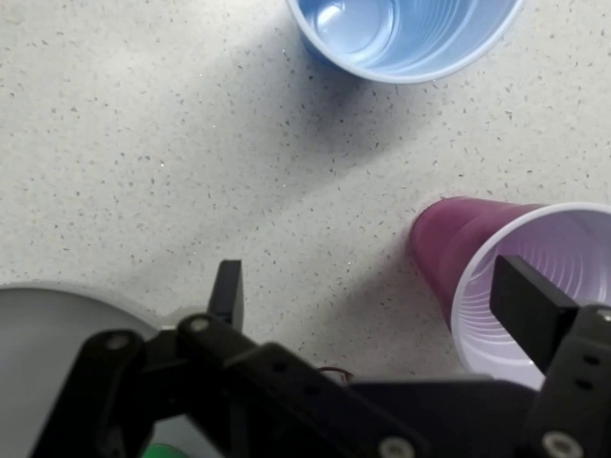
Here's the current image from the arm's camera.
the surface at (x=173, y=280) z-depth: 0.304m.
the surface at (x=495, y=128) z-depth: 0.296m.
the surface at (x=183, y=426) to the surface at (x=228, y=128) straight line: 0.208m.
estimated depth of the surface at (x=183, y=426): 0.324m.
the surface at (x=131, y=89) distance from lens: 0.274m.
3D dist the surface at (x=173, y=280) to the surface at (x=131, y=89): 0.124m.
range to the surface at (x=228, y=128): 0.284m.
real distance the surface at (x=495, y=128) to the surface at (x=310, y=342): 0.184m.
